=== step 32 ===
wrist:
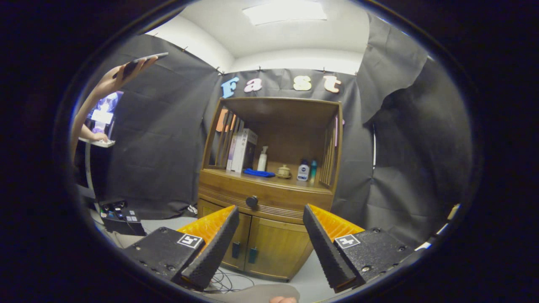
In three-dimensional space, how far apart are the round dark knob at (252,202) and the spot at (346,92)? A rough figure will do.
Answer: 134 cm
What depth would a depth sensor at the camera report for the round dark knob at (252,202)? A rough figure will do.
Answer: 43 cm
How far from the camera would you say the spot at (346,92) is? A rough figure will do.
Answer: 106 cm
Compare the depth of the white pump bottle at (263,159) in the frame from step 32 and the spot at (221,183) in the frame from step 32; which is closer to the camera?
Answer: The spot at (221,183) in the frame from step 32
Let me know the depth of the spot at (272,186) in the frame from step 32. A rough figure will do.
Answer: 46 cm
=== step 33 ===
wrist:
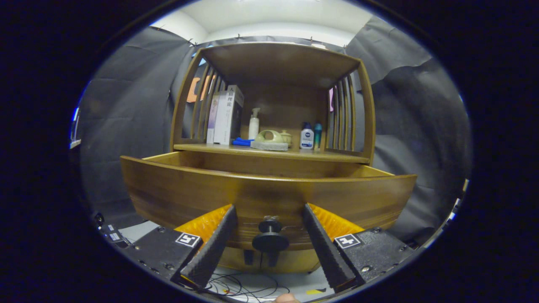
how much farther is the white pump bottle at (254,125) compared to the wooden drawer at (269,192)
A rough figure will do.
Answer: 45 cm
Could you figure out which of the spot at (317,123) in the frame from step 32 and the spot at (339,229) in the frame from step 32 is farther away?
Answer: The spot at (317,123) in the frame from step 32
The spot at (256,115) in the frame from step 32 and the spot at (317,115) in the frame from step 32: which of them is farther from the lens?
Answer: The spot at (256,115) in the frame from step 32
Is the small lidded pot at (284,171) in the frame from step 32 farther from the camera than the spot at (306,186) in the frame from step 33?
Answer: Yes
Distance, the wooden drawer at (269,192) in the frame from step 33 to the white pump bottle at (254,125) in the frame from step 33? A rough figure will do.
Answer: 49 cm
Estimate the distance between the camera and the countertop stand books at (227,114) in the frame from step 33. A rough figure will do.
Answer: 47 cm
